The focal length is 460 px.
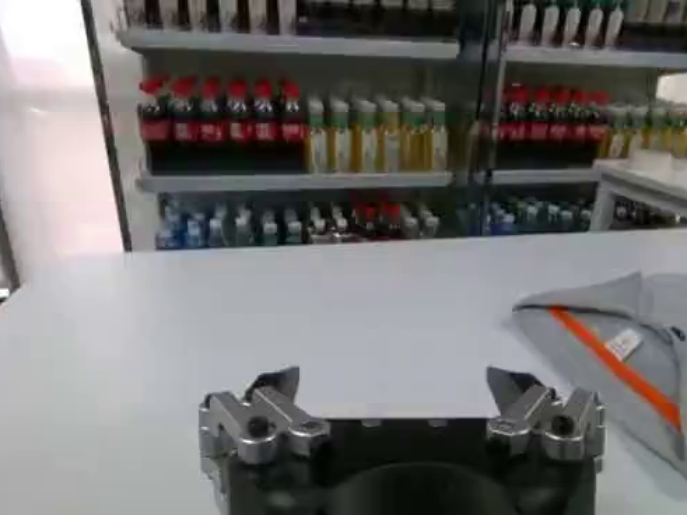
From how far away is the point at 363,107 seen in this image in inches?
52.00

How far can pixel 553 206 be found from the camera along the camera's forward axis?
1.510 m

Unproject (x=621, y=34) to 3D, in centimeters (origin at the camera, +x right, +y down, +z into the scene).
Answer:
(87.5, -70.2, 140.4)

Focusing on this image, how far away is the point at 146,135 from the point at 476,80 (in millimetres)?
880

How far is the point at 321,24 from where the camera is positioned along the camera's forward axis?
1251mm

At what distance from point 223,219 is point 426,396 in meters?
1.144

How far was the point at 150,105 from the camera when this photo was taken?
4.027 ft

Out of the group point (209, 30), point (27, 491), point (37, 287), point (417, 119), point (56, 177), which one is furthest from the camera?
point (56, 177)

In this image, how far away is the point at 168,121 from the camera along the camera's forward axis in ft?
4.058

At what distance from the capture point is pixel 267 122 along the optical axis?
127.2 cm

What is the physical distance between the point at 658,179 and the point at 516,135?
0.434 m

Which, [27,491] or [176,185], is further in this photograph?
[176,185]

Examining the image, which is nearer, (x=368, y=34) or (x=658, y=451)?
(x=658, y=451)

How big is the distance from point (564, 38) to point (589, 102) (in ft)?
0.722

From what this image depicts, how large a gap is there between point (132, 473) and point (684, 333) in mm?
411

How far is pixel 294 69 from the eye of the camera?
1535 millimetres

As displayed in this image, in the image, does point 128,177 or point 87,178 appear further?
point 87,178

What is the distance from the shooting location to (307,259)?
0.572m

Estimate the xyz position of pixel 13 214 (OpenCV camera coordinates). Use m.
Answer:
(-1.262, -0.163, 1.825)

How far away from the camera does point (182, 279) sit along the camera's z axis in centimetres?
51.8

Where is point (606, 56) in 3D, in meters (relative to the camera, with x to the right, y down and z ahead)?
(0.801, -0.611, 1.362)

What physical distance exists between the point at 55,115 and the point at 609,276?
1886 mm

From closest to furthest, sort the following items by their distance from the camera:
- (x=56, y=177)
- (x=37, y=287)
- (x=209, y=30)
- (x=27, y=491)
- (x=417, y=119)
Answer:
1. (x=27, y=491)
2. (x=37, y=287)
3. (x=209, y=30)
4. (x=417, y=119)
5. (x=56, y=177)
